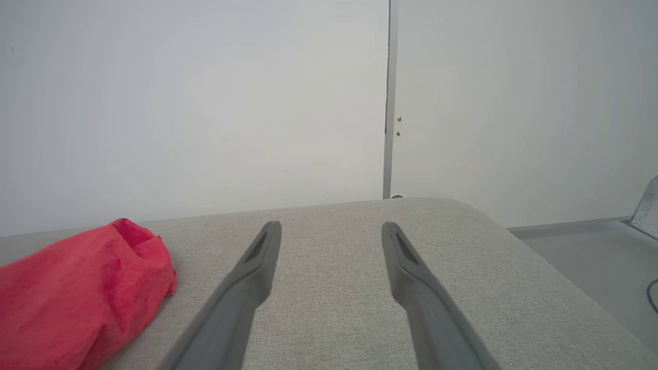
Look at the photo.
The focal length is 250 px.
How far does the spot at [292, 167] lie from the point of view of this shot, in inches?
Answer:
That's 24.4 in.
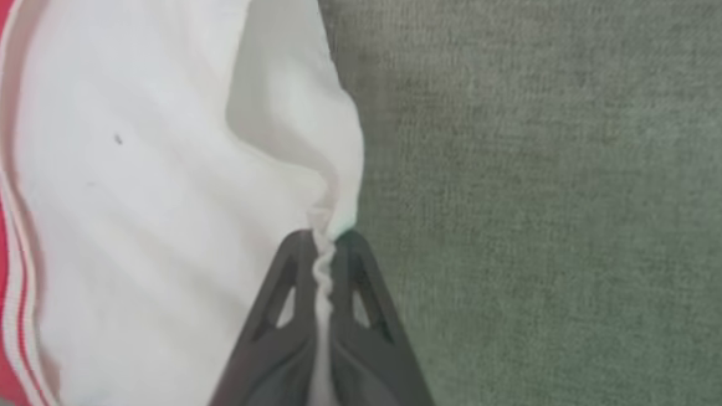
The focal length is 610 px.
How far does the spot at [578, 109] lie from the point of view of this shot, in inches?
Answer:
That's 5.3 in.
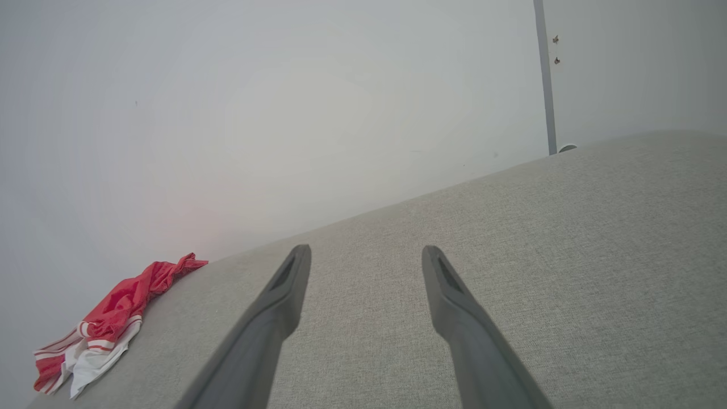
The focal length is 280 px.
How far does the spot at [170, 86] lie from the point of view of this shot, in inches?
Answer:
That's 20.6 in.
